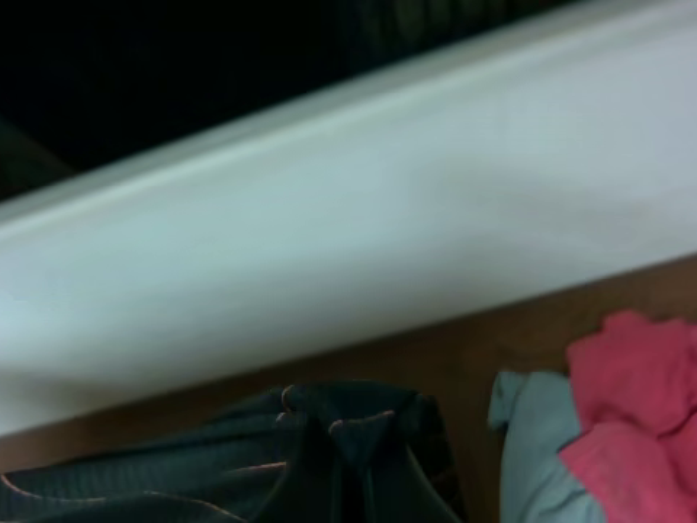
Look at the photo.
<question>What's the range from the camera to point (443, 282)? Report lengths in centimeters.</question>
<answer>63.8 cm or so.</answer>
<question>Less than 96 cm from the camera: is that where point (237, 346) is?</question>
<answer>yes</answer>
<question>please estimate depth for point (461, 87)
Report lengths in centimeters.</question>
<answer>Maybe 43.0 cm.</answer>
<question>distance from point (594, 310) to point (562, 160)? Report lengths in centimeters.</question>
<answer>They're about 25.7 cm apart.</answer>
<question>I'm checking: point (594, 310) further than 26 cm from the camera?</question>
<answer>yes</answer>
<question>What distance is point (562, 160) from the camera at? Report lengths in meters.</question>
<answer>About 0.509 m.</answer>
